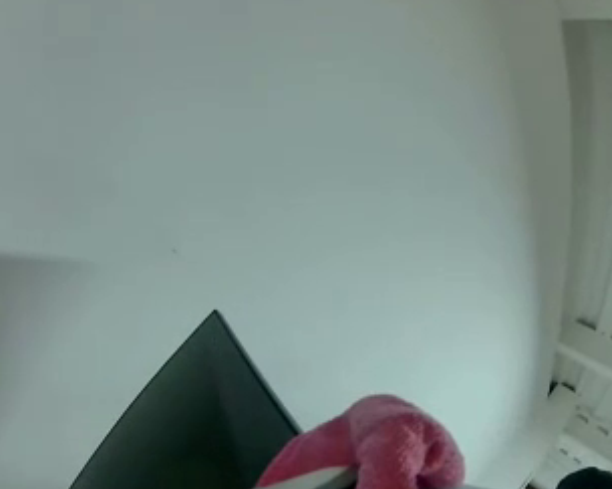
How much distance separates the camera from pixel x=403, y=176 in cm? around 51.1 cm
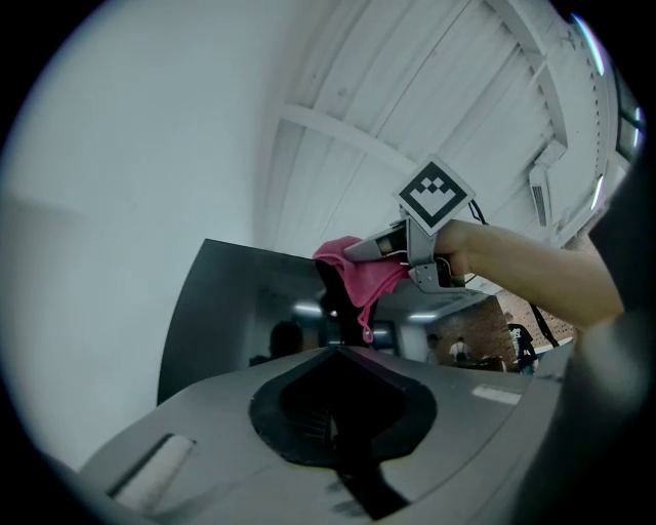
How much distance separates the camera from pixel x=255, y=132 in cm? around 52.5 cm
